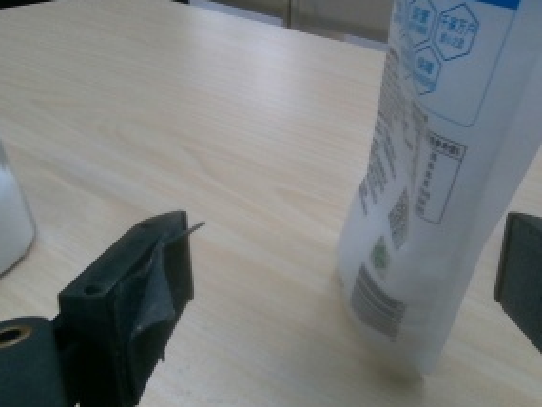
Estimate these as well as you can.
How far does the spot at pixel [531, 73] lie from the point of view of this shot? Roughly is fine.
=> Roughly 9 centimeters.
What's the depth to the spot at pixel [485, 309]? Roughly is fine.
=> Estimated at 20 centimeters.
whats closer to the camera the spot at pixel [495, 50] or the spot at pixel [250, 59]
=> That would be the spot at pixel [495, 50].
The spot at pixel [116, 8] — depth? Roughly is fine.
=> Looks like 60 centimeters.
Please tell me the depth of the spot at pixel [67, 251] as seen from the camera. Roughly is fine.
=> Depth: 23 centimeters.
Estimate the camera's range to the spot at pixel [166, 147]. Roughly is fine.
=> It's roughly 31 centimeters from the lens.
